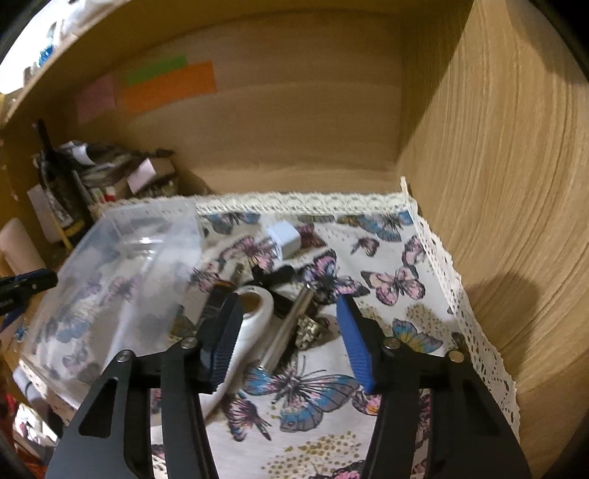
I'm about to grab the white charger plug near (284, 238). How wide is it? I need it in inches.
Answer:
About 1.2 in.
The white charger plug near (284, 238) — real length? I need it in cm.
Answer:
About 4.6 cm.
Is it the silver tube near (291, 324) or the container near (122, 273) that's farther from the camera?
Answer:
The container.
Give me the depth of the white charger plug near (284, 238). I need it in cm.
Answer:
About 26.1 cm.
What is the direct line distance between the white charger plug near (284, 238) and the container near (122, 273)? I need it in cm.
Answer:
About 24.5 cm.
